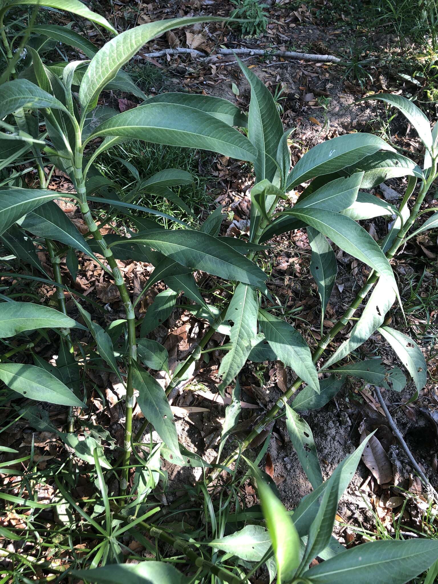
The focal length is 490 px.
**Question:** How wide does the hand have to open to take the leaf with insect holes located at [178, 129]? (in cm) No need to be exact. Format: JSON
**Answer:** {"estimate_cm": 5}

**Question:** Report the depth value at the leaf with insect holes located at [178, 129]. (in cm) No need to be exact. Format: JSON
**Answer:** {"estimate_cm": 57}

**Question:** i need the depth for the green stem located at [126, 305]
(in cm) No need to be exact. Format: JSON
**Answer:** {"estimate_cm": 71}

